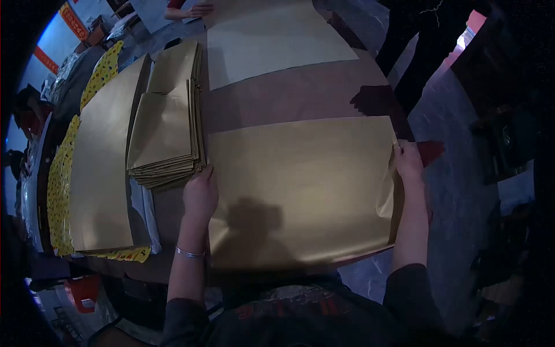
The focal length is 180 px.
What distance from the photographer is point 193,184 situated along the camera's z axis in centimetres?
33.7

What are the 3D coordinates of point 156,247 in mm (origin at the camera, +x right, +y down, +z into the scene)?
(-306, 185, 344)

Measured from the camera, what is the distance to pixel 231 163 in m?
0.401

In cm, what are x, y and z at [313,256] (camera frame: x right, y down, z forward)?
(7.8, 17.7, 34.5)

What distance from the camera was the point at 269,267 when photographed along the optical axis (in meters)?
0.341

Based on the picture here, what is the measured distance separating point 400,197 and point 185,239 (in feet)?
1.568

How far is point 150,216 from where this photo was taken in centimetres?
36.3

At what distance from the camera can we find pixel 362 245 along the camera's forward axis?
0.340 metres

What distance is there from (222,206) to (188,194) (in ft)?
0.265

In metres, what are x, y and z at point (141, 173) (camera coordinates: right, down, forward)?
(-0.323, -0.002, 0.333)

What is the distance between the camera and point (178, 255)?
28.9 cm

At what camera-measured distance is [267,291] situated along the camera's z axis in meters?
0.334

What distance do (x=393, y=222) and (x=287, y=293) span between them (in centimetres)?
28.4

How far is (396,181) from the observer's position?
1.173 feet

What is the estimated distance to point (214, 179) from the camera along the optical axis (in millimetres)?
398
